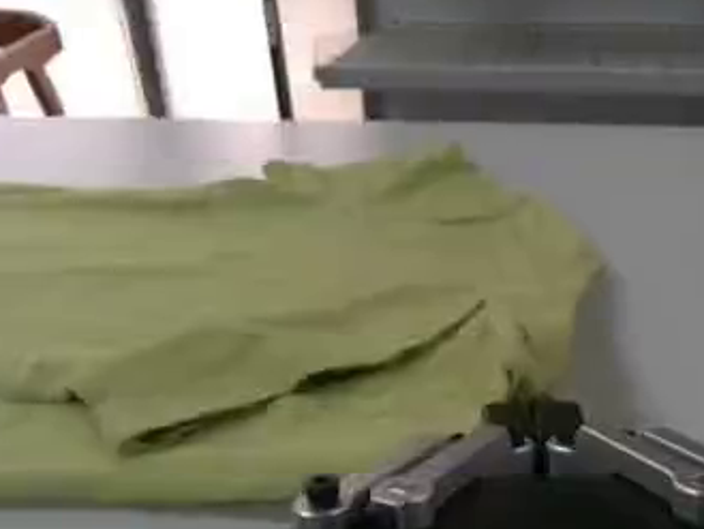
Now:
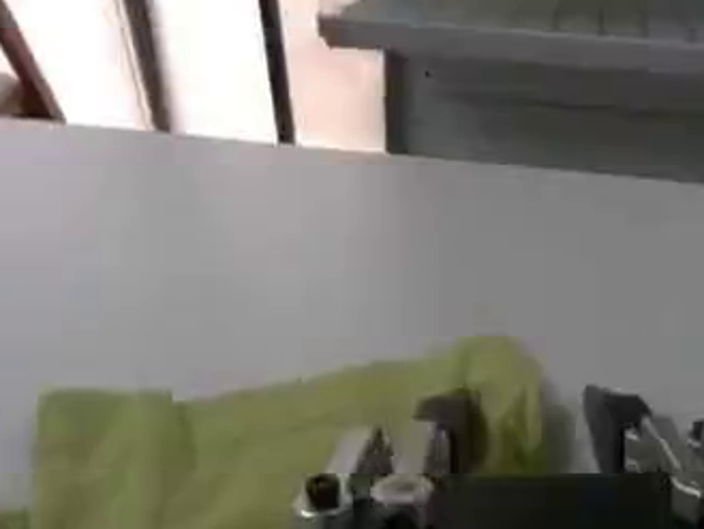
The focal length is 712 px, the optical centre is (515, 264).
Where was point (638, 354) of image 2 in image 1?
[503, 172]
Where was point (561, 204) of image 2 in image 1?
[474, 128]
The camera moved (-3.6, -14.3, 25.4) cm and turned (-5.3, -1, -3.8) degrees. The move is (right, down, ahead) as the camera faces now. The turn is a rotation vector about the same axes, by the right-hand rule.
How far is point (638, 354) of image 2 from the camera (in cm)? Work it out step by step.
In image 1: (503, 172)
Lens distortion: small
Corrected for the turn = (503, 172) rotated by (5.3, 1, 3.8) degrees = (524, 104)
Disparity in y = 104 - 354 = -250 px
Pixels from centre = 104 - 264 = -160 px
Depth = (focal length × move down - pixels from centre × move ahead) / disparity = (712 × (-14.3) - (-160) × 25.4) / (-250) = (-10181.6 - (-4064)) / (-250) = -6117.6 / (-250) = 24.5 cm
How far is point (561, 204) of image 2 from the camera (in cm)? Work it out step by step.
In image 1: (474, 128)
Lens distortion: small
Corrected for the turn = (474, 128) rotated by (5.3, 1, 3.8) degrees = (497, 56)
Disparity in y = 56 - 204 = -148 px
Pixels from centre = 56 - 264 = -208 px
Depth = (focal length × move down - pixels from centre × move ahead) / disparity = (712 × (-14.3) - (-208) × 25.4) / (-148) = (-10181.6 - (-5283.2)) / (-148) = -4898.4 / (-148) = 33.1 cm
